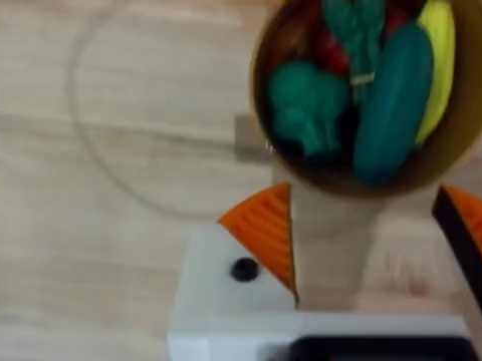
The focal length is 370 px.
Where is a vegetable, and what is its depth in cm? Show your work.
Pixel: (395, 100)
Edge pixels: (370, 180), (420, 26)
Span in the image = √((420 − 370)² + (180 − 26)²) = 162 px
Real span ≈ 8.7 cm
Depth = focal length × real span / span in the image = 370 × 8.7 / 162 = 19.9 cm
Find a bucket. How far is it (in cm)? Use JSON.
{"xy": [478, 111], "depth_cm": 21.2}
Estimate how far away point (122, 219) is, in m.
0.337
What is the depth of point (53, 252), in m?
0.350
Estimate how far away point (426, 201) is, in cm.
32.6
